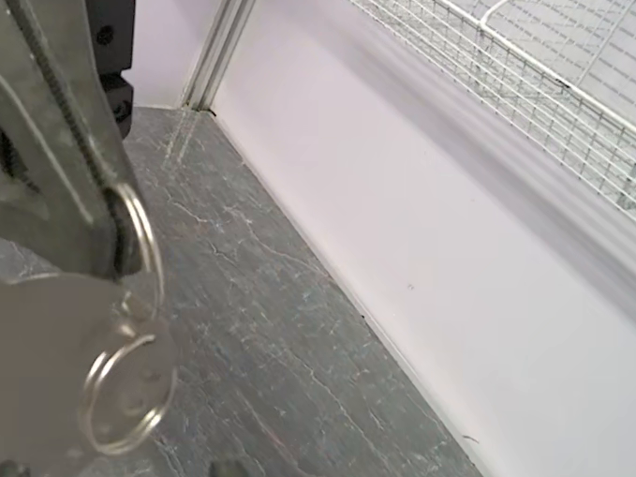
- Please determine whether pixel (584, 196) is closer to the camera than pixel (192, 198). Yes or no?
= yes
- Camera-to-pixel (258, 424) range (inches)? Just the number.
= 20.7
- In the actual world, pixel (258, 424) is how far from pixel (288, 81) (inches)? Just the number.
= 16.7
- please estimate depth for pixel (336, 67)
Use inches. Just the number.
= 29.9
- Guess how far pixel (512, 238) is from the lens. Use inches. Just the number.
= 25.2
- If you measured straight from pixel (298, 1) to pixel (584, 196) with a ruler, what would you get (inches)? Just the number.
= 15.1
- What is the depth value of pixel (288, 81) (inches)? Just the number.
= 31.7
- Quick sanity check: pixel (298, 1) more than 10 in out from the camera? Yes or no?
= yes
